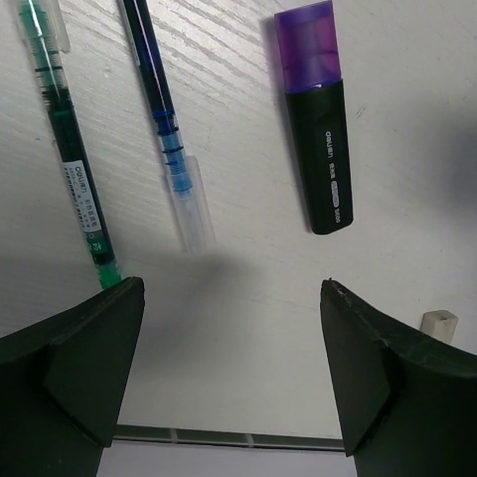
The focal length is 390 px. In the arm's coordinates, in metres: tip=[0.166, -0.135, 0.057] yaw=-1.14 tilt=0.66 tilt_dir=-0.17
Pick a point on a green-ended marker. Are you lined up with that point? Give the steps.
Green-ended marker: at (43, 29)
Where the gripper would land, going straight down: (195, 246)
Offset right in the picture ≈ -0.053 m
Offset up in the picture ≈ 0.091 m
Picture right, in the arm's axes = (cos(yaw), sin(yaw)) = (cos(-1.14), sin(-1.14)) = (0.418, -0.909)
Picture up, in the arm's axes = (-sin(yaw), cos(yaw)) = (0.909, 0.418)
Move = offset right · picture right + offset up · picture up = -0.053 · (0.418, -0.909) + 0.091 · (0.909, 0.418) = (0.061, 0.086) m
Goal = tip + move = (0.166, -0.135) + (0.061, 0.086) = (0.227, -0.049) m
Distance to move = √(0.061² + 0.086²) = 0.105 m
Lined up (within 0.02 m)? 0.105 ≥ 0.02, so no
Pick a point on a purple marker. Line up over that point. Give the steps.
Purple marker: at (312, 74)
Where the gripper would land, going straight down: (195, 246)
Offset right in the picture ≈ 0.050 m
Offset up in the picture ≈ 0.078 m
Picture right, in the arm's axes = (cos(yaw), sin(yaw)) = (cos(-1.14), sin(-1.14)) = (0.418, -0.909)
Picture up, in the arm's axes = (-sin(yaw), cos(yaw)) = (0.909, 0.418)
Move = offset right · picture right + offset up · picture up = 0.050 · (0.418, -0.909) + 0.078 · (0.909, 0.418) = (0.092, -0.013) m
Goal = tip + move = (0.166, -0.135) + (0.092, -0.013) = (0.258, -0.148) m
Distance to move = √(0.092² + (-0.013)²) = 0.093 m
Lined up before moving (within 0.02 m)? 0.093 ≥ 0.02, so no
